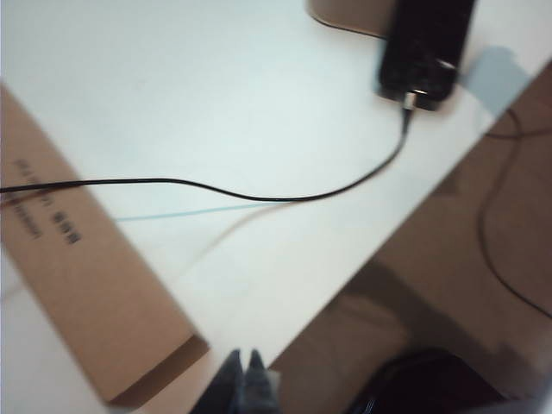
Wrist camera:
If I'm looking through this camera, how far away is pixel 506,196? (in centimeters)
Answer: 124.5
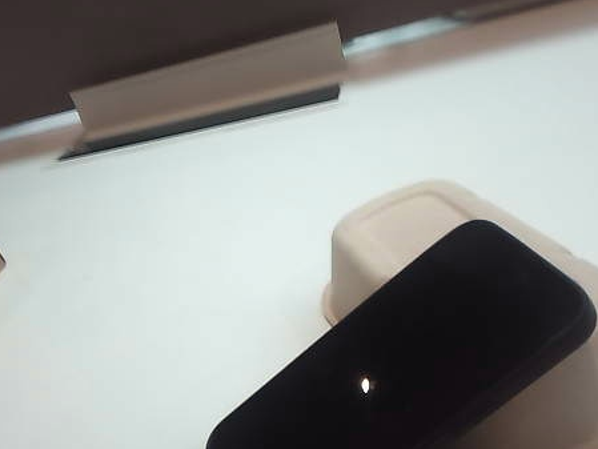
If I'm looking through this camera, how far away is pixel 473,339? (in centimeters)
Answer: 22.2
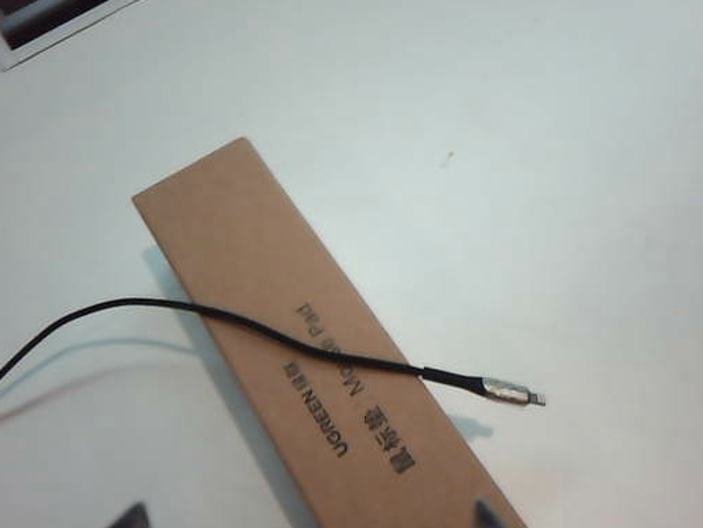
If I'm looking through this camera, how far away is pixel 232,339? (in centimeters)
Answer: 28.1
